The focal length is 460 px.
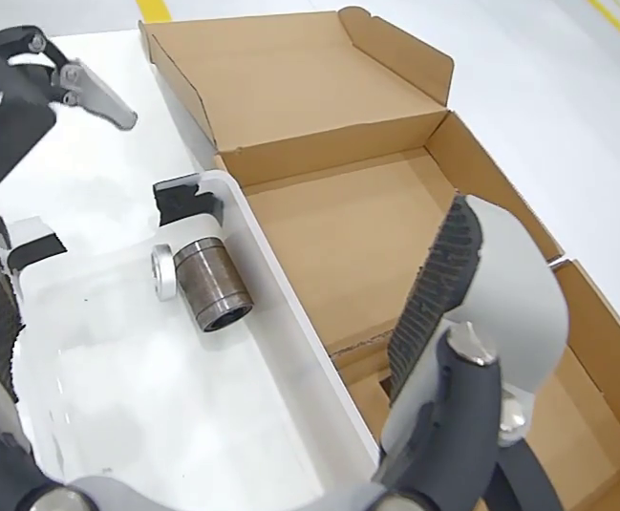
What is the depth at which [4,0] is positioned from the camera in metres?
1.32

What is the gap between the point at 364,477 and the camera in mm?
328

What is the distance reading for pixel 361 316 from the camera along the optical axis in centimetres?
47.7

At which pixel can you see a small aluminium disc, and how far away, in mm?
(164, 272), 381 mm

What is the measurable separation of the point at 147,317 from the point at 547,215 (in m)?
1.55

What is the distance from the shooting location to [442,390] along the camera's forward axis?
0.271 ft

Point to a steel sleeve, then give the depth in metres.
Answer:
[216,288], 0.386 metres

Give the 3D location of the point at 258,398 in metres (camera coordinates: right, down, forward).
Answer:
(-0.050, 0.125, 0.405)

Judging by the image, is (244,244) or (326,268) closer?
(244,244)

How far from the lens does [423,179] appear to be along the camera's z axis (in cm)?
59.6

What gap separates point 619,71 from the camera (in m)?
2.25

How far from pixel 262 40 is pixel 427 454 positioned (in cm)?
64.1

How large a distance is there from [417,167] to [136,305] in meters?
0.39

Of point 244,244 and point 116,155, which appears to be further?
point 116,155

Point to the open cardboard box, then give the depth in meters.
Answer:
(374, 208), 0.548 meters

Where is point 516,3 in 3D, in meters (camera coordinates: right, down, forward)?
(0.999, -1.224, 2.265)

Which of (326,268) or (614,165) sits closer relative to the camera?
(326,268)

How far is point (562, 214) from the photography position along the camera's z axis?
5.428ft

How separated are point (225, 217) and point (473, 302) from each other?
34.7 cm

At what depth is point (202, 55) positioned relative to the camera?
56.5 centimetres

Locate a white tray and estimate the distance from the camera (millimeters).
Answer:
(305, 369), 368 millimeters
